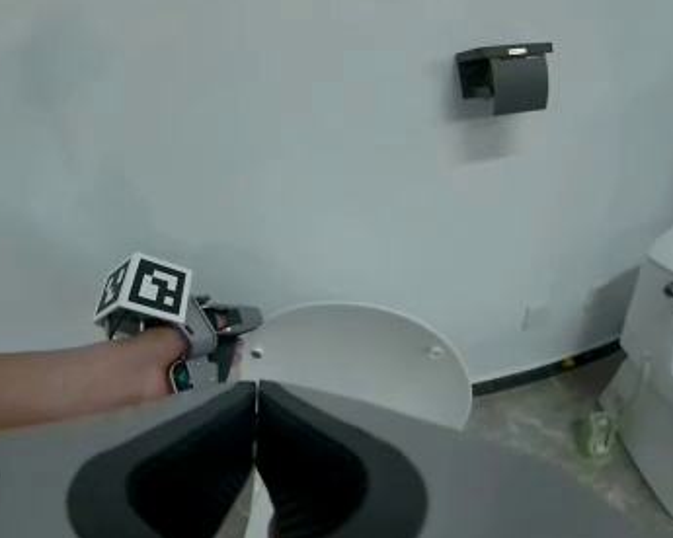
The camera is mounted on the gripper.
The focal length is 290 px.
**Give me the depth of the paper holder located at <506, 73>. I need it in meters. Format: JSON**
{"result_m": 0.475}

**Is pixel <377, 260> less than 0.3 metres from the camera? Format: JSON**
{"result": false}

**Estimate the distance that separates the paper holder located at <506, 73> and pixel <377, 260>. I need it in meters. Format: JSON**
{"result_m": 0.500}

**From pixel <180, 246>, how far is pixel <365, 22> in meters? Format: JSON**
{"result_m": 0.705}

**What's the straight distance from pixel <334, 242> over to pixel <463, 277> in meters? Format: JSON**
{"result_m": 0.368}

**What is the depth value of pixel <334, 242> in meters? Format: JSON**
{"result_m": 0.738}

